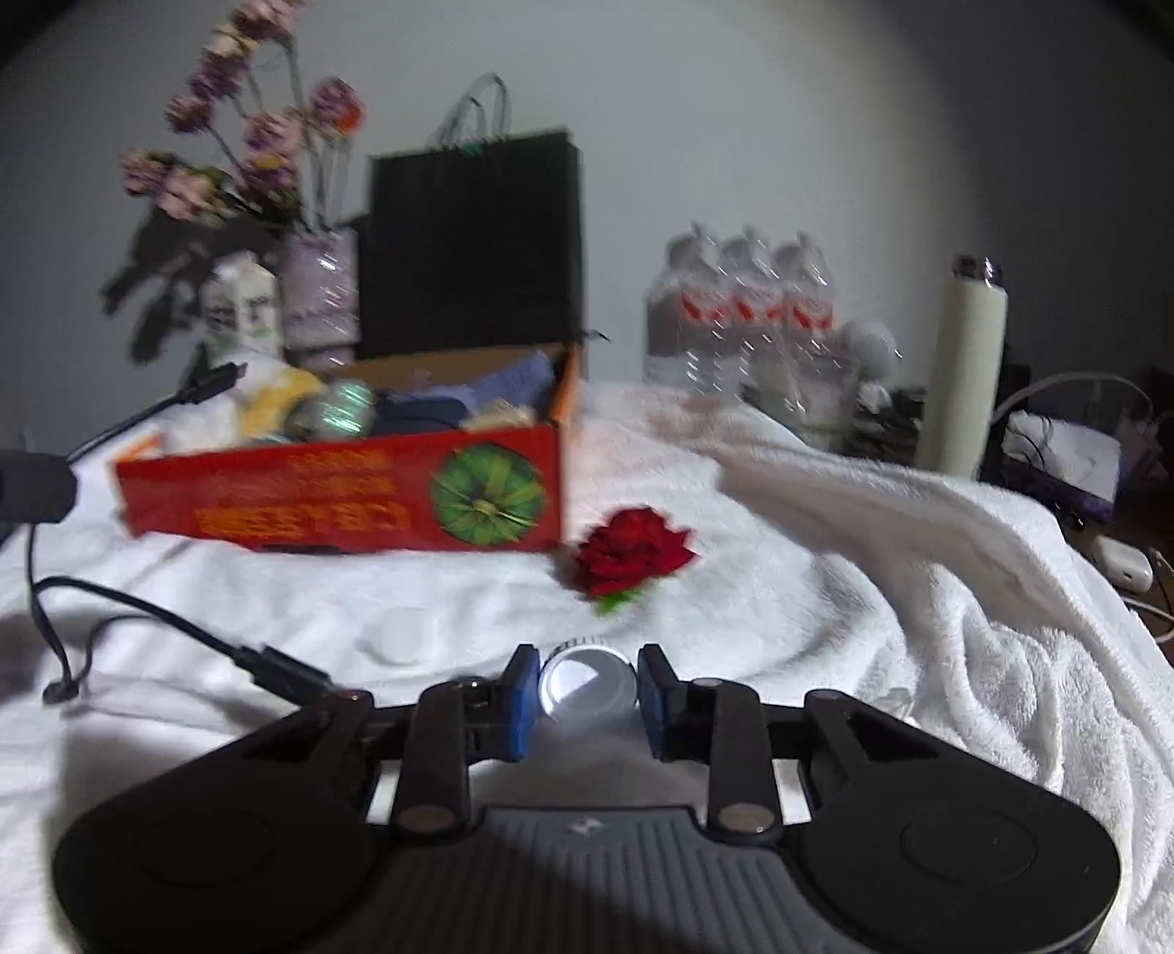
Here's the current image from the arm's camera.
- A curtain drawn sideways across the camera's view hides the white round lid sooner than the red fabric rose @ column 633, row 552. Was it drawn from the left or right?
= left
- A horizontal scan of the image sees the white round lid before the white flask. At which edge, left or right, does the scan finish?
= right
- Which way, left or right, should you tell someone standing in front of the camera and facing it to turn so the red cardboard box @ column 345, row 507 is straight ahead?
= right
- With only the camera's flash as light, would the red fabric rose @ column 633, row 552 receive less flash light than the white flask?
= no
